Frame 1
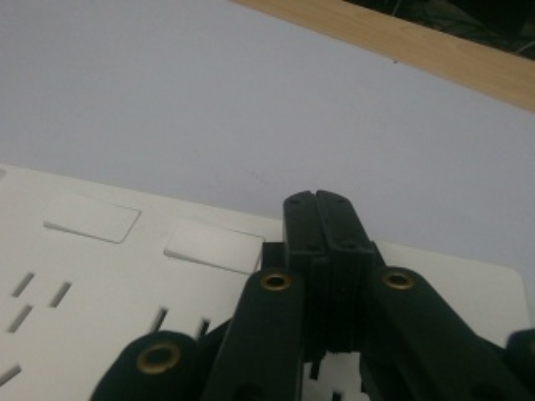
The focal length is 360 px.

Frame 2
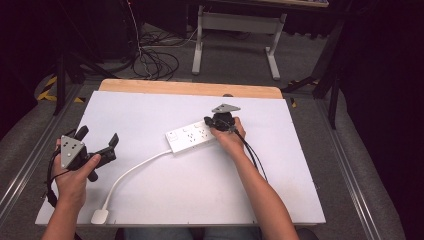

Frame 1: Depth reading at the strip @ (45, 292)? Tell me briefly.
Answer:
Estimated at 4.1 inches.
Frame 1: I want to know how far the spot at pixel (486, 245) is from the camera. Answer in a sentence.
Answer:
It's about 5.5 inches away.
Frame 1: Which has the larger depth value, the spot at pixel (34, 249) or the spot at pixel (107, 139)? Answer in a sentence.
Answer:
The spot at pixel (107, 139) is further.
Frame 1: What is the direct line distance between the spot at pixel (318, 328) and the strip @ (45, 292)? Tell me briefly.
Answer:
Approximately 3.1 inches.
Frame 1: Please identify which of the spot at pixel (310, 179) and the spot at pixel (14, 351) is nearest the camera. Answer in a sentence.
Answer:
I'd say the spot at pixel (14, 351).
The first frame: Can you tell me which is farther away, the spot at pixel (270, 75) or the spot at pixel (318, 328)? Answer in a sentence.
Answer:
My answer is the spot at pixel (270, 75).
